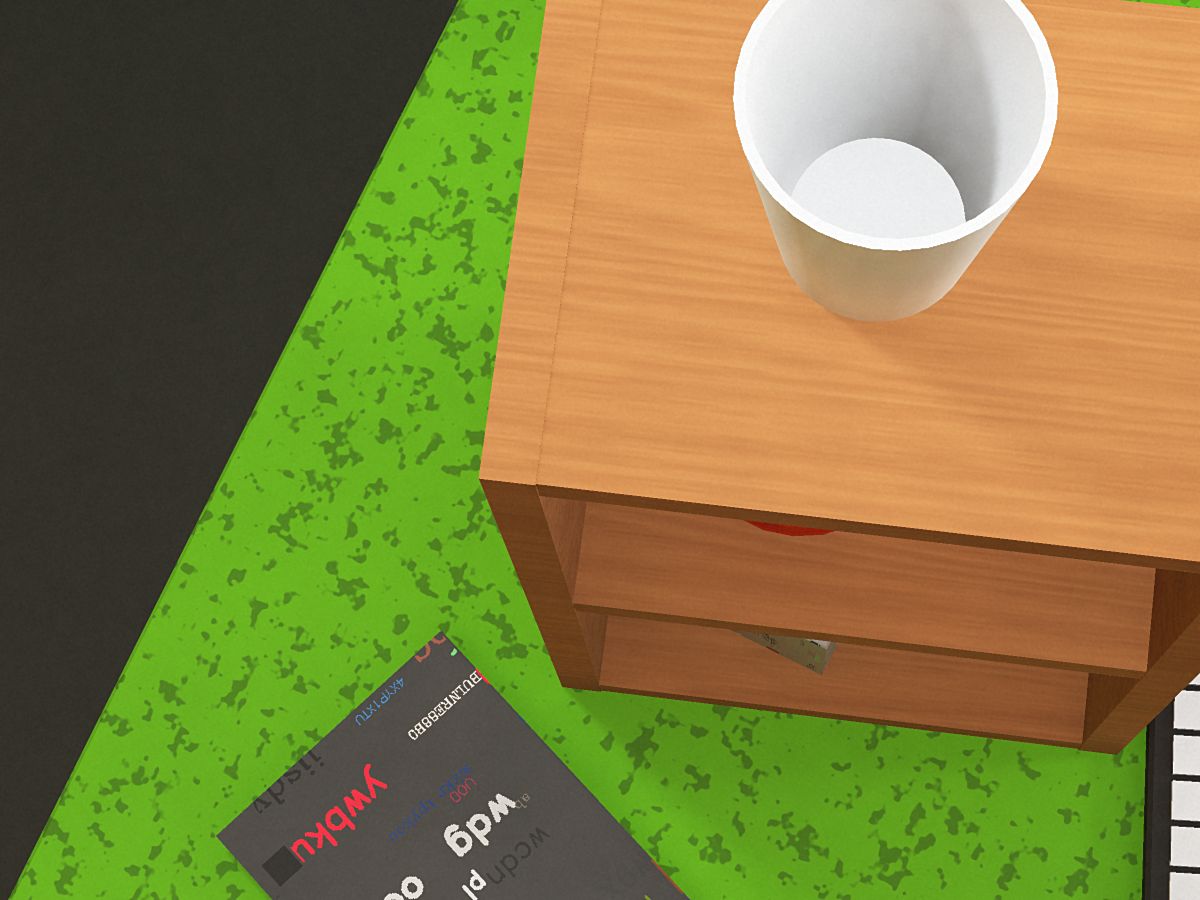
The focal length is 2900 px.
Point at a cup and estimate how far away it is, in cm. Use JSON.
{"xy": [891, 139], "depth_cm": 85.9}
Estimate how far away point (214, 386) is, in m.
1.944
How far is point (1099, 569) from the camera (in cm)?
103.1
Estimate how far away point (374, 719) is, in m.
1.232
